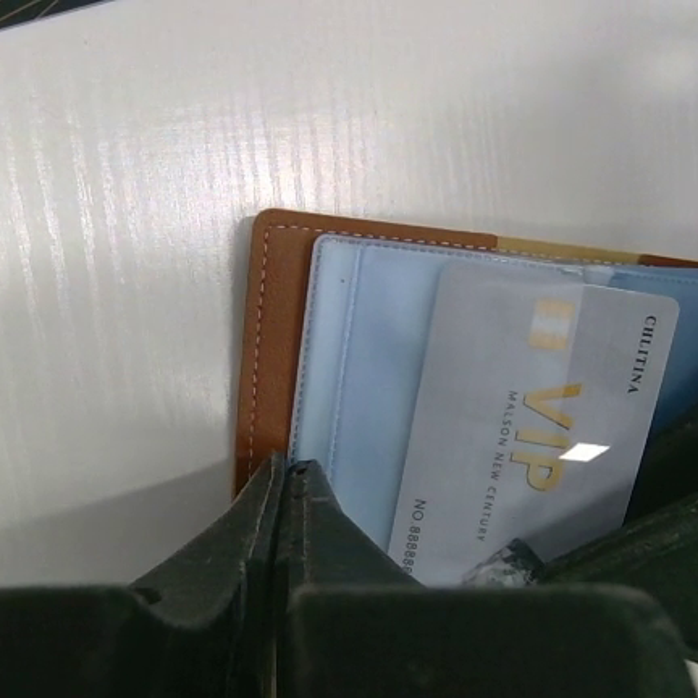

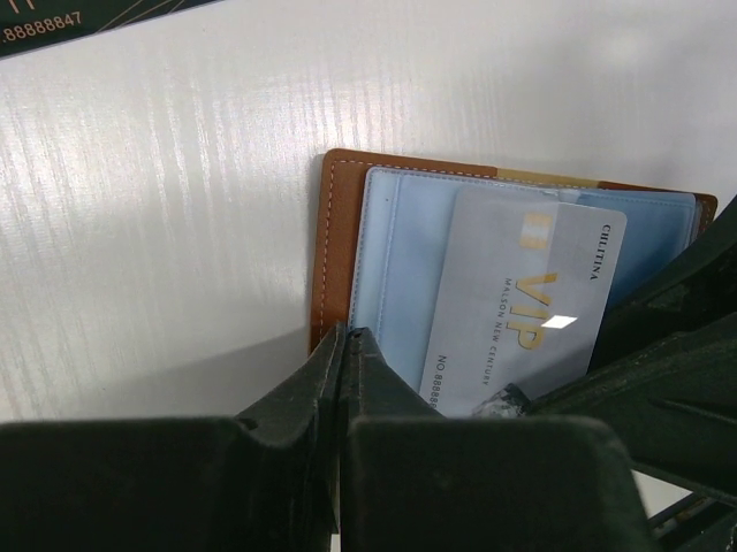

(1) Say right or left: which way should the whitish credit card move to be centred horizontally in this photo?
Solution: Left
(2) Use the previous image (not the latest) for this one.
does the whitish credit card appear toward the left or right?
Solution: Right
